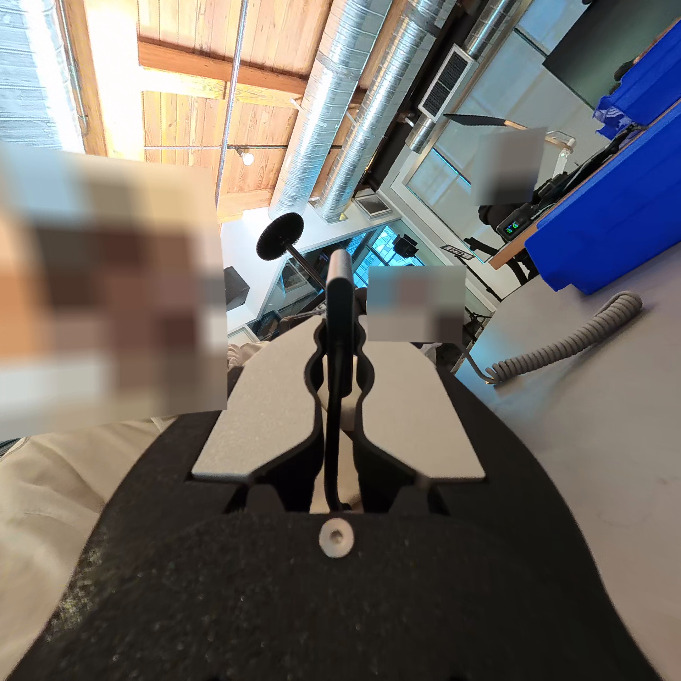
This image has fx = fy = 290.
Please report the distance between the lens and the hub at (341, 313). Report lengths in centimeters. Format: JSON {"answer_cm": 11.1}
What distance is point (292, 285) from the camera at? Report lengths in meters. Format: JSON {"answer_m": 4.601}
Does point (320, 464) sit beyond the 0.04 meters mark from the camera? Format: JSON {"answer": true}
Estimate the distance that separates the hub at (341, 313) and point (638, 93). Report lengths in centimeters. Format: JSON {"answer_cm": 85.0}
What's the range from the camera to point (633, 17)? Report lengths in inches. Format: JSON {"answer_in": 90.4}
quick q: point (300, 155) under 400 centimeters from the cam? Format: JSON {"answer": true}
